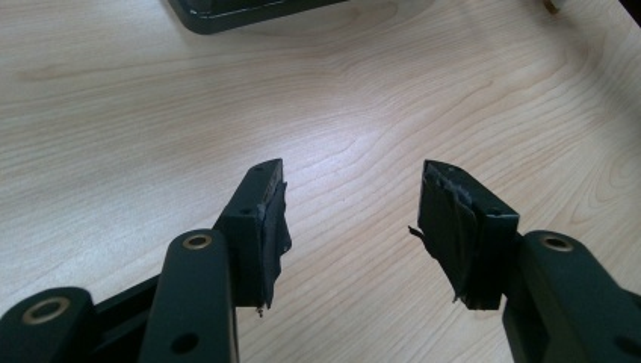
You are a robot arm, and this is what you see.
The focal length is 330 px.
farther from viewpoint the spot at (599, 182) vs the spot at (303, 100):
The spot at (599, 182)
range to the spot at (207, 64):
19.2 cm
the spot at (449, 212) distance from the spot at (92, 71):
18.4 cm
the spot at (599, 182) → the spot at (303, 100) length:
27.1 cm
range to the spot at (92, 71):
16.8 cm
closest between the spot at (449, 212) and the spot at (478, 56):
The spot at (449, 212)
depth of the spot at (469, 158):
24.0 cm
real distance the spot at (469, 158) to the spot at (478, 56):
10.8 cm
